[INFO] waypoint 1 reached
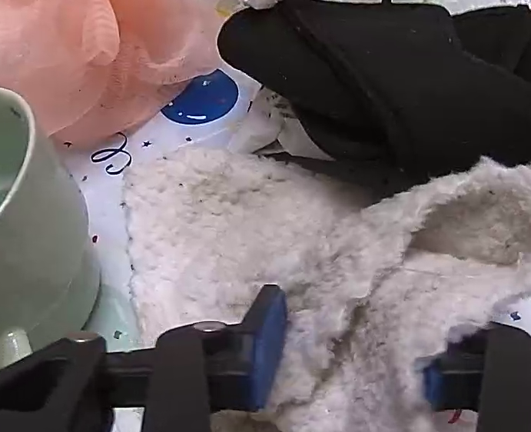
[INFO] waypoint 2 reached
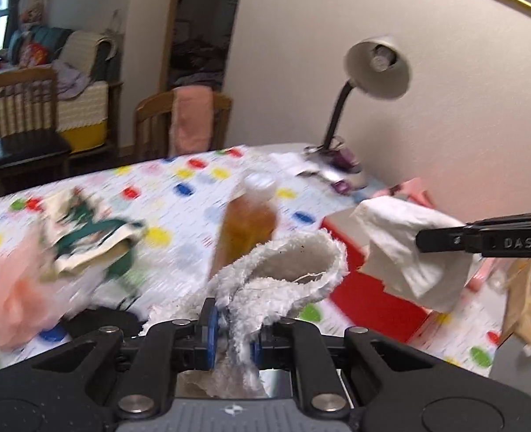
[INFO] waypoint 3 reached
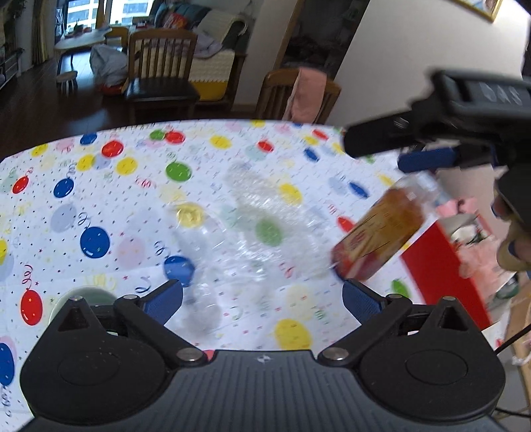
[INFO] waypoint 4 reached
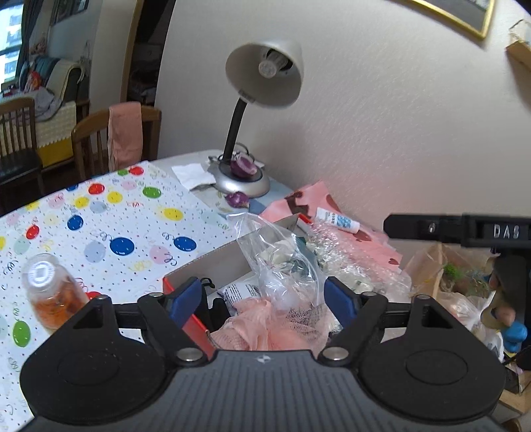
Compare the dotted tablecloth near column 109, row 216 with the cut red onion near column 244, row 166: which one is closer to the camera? the dotted tablecloth
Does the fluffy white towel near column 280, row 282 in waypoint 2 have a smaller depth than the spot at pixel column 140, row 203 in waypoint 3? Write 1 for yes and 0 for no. 1
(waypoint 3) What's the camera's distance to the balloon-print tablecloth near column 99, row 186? 31.0 centimetres
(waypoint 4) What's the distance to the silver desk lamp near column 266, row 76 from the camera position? 38.3 centimetres
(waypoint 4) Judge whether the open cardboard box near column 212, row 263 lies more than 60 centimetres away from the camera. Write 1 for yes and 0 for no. 0
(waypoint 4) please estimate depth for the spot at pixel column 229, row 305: 35.6 centimetres
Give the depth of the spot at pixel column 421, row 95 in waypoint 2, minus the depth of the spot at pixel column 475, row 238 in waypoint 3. 37.3 centimetres
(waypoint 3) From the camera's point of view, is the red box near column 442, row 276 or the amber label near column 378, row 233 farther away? the red box
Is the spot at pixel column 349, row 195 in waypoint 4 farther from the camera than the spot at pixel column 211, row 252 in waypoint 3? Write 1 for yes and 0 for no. 1
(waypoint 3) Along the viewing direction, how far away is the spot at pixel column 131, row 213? 30.1 centimetres
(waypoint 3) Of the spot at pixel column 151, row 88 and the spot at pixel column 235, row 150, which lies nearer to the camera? the spot at pixel column 235, row 150
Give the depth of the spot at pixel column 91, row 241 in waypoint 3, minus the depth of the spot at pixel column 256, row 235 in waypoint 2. -9.0 centimetres
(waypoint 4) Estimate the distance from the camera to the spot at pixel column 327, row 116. 61.5 centimetres
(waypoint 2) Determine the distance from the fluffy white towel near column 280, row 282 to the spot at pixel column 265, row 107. 110.6 centimetres
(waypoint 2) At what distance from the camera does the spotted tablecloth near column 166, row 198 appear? 58.0 centimetres
